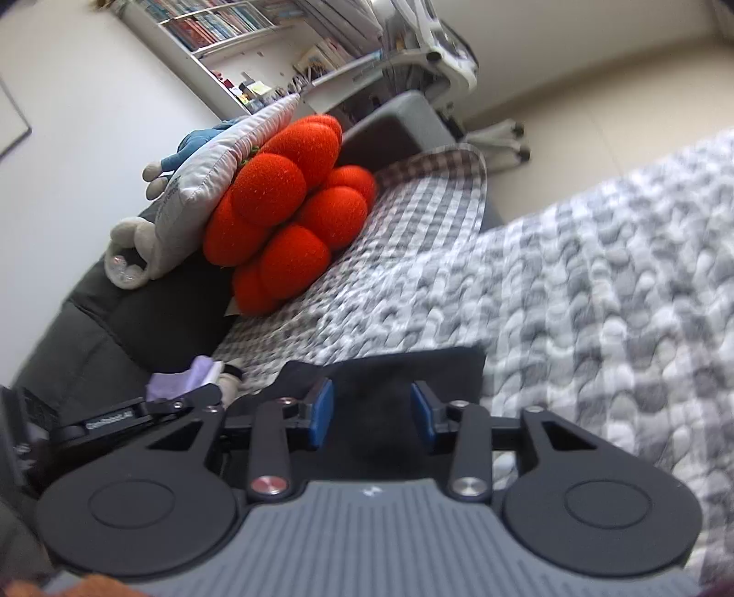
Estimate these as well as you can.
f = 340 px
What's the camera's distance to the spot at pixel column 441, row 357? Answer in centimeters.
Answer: 20.7 cm
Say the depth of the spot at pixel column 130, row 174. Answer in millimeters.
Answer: 905 mm
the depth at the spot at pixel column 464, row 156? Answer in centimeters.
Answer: 58.4 cm
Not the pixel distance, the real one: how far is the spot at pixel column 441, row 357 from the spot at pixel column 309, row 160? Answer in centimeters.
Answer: 45.1 cm
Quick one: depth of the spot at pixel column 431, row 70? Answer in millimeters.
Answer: 1025 mm
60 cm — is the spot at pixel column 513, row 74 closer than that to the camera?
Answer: no
